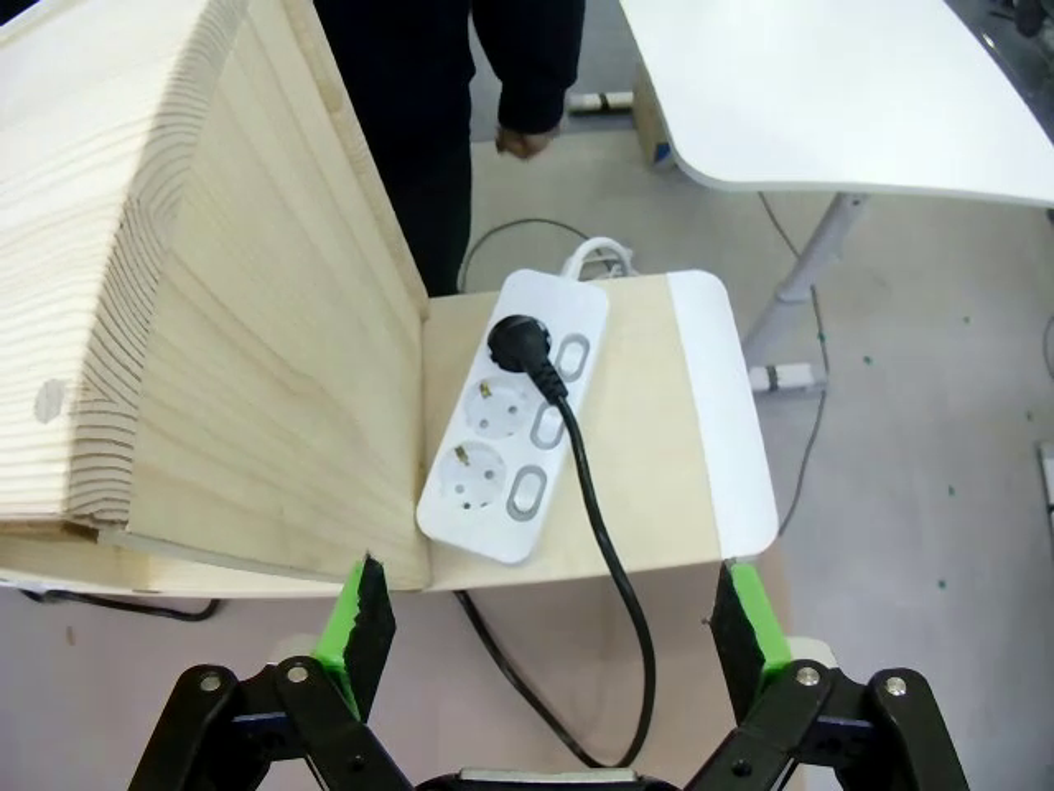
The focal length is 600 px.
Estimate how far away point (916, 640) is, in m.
1.15
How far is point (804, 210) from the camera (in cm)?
153.6
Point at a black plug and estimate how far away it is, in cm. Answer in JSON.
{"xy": [517, 341], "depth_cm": 33.7}
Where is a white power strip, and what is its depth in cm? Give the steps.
Location: (503, 449)
Endpoints: (469, 549), (559, 277)
Size in pixels = √((559 - 469)² + (549 - 277)²) = 287 px
Actual size ≈ 17.4 cm
Distance = focal length · actual size / size in pixels = 600 · 17.4 / 287 = 36.4 cm
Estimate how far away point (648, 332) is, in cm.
39.4
